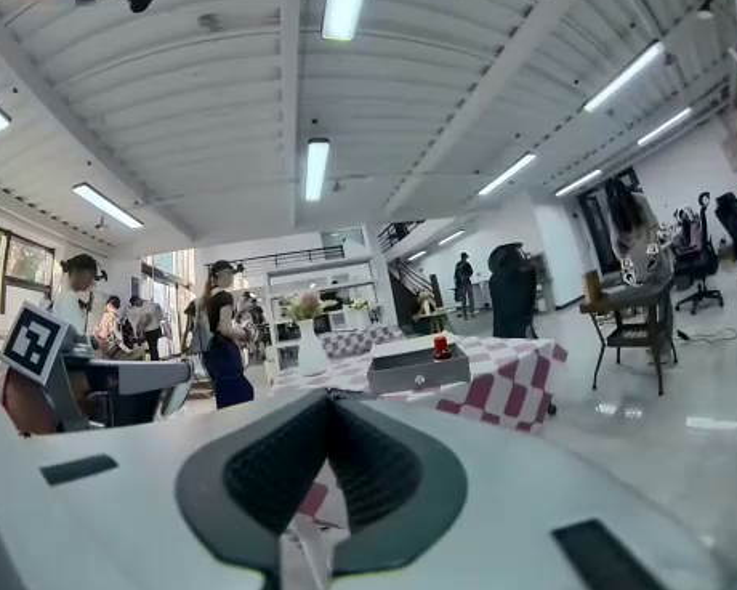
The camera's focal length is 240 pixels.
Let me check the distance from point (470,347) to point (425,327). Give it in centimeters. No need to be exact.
392 cm.
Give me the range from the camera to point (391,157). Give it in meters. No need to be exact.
3.16 m.
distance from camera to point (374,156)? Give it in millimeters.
3022 mm.
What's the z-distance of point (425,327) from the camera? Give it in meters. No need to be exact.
4.69 m.
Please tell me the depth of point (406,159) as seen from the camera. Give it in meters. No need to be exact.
3.26 m.
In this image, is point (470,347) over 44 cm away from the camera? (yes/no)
Yes.
